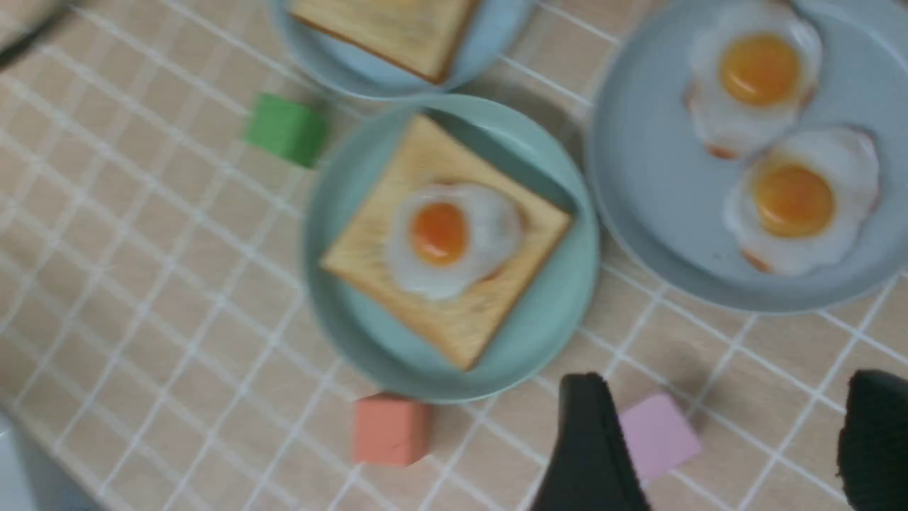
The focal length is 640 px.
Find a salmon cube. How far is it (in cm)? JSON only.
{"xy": [391, 430], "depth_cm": 37.7}
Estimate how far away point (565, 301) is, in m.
0.39
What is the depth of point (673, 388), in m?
0.37
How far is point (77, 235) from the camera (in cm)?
49.3
